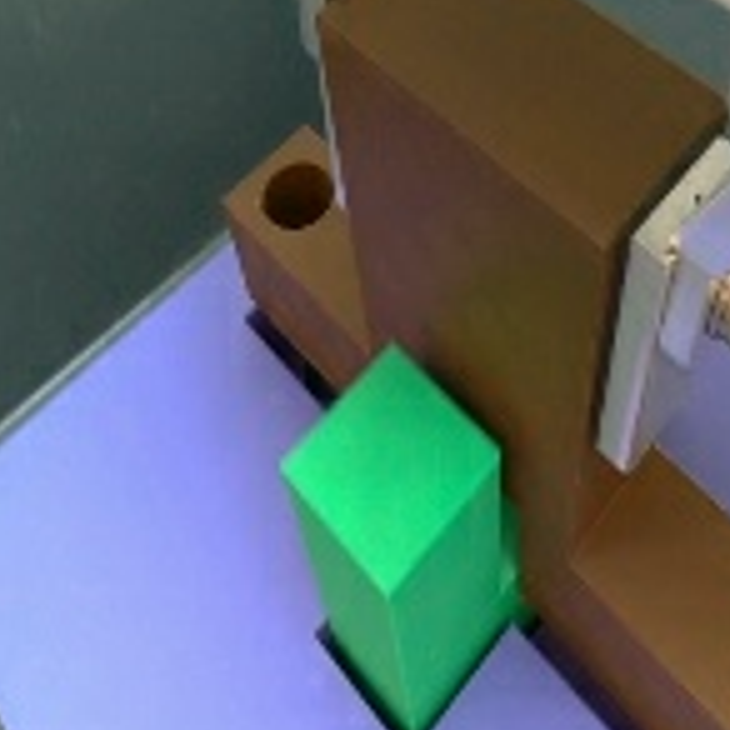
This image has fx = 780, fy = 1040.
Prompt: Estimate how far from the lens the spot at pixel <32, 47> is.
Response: 276 millimetres

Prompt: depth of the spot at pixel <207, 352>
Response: 236 millimetres

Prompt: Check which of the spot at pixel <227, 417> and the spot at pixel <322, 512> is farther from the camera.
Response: the spot at pixel <227, 417>

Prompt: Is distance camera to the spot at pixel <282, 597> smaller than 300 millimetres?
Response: yes

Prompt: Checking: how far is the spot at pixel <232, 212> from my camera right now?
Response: 217 millimetres

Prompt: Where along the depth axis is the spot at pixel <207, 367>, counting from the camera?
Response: 233 millimetres

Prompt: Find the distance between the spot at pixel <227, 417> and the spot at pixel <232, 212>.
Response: 42 millimetres

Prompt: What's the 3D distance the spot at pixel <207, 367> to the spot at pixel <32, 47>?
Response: 110 millimetres

